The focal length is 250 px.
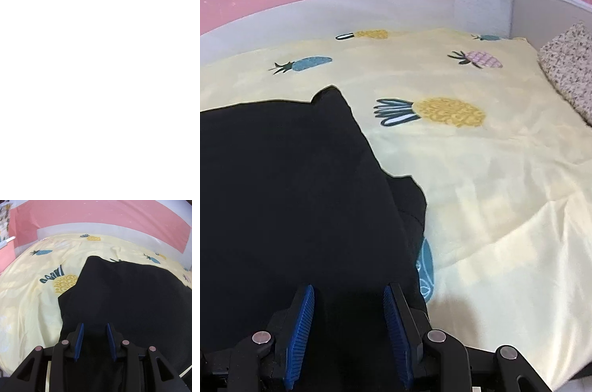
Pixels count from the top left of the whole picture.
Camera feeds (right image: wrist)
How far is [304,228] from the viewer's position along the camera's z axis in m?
0.14

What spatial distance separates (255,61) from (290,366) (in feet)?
2.58

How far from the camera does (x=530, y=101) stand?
462 mm

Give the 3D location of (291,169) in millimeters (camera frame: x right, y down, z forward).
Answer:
(-76, -21, 169)

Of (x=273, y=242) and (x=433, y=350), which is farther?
(x=273, y=242)

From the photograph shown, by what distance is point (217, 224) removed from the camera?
0.447 ft

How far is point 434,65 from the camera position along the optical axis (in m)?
0.54

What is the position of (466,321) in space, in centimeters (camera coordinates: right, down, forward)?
(5.3, 8.5, 15.2)

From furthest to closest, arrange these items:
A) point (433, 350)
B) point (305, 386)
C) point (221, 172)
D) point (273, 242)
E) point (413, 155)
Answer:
point (413, 155), point (221, 172), point (273, 242), point (305, 386), point (433, 350)

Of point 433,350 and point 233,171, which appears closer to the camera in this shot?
point 433,350

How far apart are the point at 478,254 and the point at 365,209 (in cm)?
10.3

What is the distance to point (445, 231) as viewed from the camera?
0.21 meters

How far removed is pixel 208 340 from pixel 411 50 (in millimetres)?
739

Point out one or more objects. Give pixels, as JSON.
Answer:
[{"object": "white headboard", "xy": [549, 6]}]

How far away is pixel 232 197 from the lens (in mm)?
150

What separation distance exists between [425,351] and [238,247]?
129 mm

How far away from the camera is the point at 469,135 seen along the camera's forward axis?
0.32 m

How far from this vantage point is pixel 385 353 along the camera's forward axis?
0.351 feet
